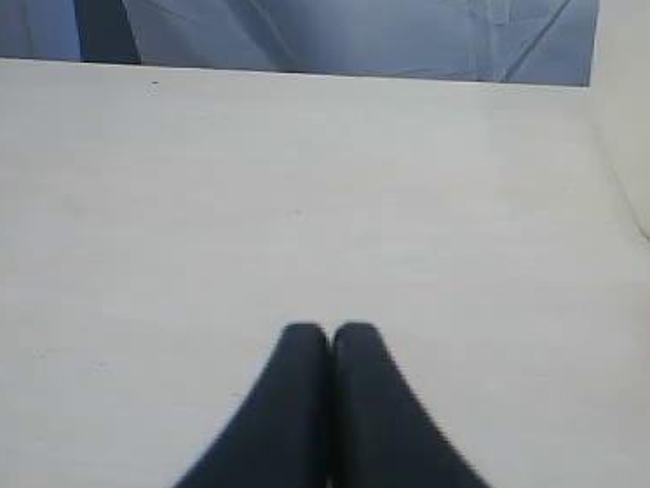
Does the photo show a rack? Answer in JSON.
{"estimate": false}
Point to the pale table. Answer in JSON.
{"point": [119, 210]}
